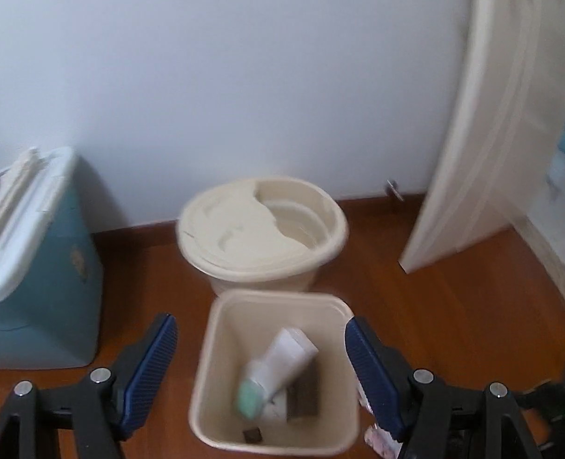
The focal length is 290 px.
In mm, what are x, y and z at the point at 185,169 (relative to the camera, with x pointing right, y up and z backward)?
(-241, 155, -682)

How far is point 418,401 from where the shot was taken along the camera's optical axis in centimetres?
6.6

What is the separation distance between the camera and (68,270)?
459mm

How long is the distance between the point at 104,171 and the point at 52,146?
0.16m

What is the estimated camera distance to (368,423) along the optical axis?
1.572 feet

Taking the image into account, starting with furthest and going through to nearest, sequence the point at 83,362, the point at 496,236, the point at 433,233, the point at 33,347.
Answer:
the point at 496,236, the point at 433,233, the point at 83,362, the point at 33,347

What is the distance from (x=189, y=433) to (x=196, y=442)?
25mm

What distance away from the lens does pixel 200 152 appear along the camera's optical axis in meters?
0.66

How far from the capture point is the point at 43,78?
392mm

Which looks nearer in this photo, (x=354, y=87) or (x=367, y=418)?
(x=367, y=418)

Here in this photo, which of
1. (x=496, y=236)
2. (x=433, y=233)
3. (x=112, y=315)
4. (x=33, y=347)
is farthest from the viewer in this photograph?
(x=496, y=236)

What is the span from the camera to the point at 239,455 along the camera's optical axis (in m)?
0.42

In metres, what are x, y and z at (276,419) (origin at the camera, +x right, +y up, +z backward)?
(-0.004, -0.368, -0.468)

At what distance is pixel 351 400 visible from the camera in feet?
1.00

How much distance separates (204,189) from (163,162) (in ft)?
0.44

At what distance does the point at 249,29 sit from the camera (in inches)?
19.35

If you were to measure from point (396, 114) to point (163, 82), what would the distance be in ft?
2.02

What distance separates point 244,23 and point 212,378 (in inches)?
25.56

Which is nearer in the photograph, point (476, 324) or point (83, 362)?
point (83, 362)

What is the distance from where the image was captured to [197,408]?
0.28m

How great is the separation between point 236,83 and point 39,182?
1.558 feet

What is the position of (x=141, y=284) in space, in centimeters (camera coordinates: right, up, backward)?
(-38.3, -14.8, -69.9)

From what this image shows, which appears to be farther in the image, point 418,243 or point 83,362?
point 418,243
